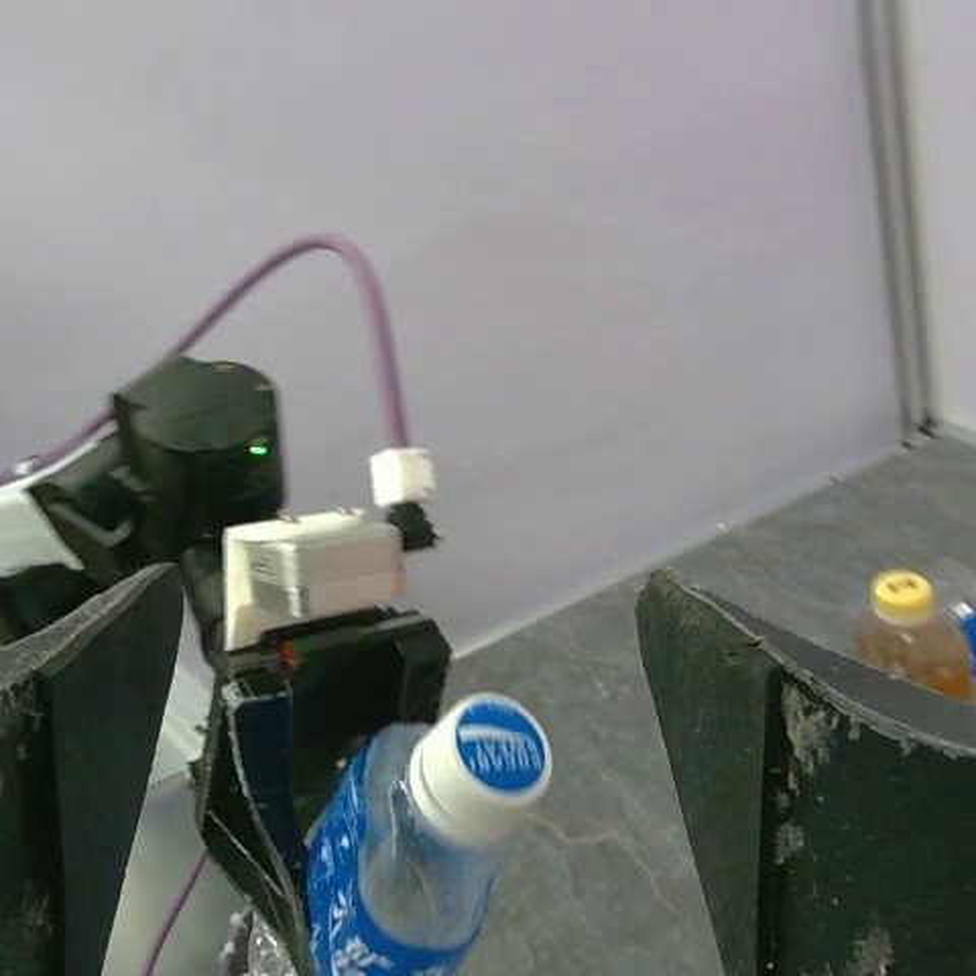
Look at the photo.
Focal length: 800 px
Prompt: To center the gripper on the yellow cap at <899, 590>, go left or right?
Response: right

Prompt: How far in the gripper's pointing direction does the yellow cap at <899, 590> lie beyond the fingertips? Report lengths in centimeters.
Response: 16.4

